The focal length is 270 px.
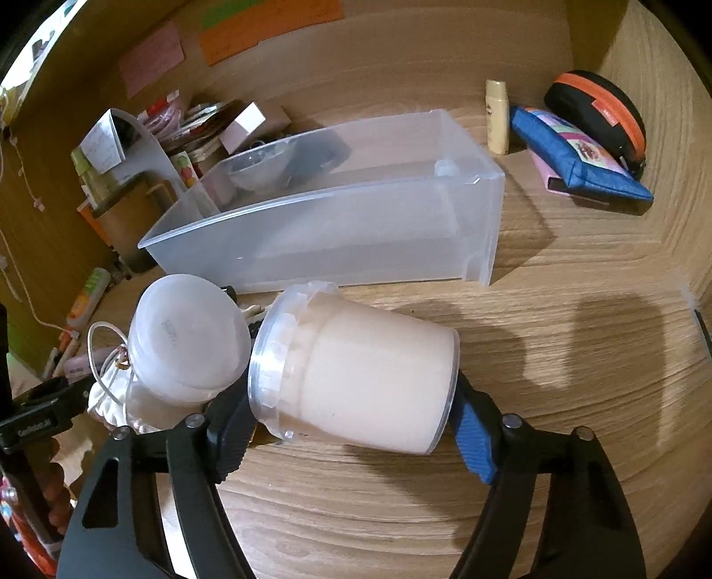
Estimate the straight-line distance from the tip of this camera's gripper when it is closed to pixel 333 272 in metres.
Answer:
0.074

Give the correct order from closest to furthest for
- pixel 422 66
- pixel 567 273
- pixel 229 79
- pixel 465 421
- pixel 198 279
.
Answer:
pixel 465 421, pixel 198 279, pixel 567 273, pixel 422 66, pixel 229 79

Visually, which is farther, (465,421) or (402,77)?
(402,77)

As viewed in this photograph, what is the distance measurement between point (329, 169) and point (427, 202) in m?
0.186

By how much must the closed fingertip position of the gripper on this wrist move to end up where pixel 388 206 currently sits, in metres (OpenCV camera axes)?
(0.017, -0.081, 0.004)

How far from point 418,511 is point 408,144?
0.291 m

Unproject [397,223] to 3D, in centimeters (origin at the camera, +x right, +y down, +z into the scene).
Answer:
(2.4, -3.8, 14.2)

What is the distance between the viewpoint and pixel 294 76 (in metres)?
0.279

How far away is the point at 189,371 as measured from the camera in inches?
4.13

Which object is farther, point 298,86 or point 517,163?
point 298,86

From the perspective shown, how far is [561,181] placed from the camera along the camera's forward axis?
19.8cm

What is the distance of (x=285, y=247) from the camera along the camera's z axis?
16.7 cm

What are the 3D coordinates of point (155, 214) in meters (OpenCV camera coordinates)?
(-0.253, -0.103, 0.275)

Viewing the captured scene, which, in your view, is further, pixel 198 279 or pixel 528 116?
pixel 528 116

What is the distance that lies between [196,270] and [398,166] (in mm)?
220

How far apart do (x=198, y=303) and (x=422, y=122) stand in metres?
0.245

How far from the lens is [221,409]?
0.077m

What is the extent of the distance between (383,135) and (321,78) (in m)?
0.153

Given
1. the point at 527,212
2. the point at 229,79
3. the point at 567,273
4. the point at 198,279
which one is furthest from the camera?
the point at 229,79

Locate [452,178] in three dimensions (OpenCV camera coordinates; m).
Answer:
(0.047, -0.055, 0.115)

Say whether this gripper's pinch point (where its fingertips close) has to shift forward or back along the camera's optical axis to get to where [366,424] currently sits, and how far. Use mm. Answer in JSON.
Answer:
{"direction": "back", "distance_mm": 47}

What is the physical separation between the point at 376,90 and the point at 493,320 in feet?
1.061

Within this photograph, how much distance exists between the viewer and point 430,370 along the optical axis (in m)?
0.084

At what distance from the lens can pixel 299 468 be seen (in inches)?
4.47

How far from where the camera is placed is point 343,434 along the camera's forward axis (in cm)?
8.5

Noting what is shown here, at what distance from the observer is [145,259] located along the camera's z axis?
0.281 metres

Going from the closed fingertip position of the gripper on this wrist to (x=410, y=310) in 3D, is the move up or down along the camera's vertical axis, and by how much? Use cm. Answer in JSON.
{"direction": "up", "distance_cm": 2.7}
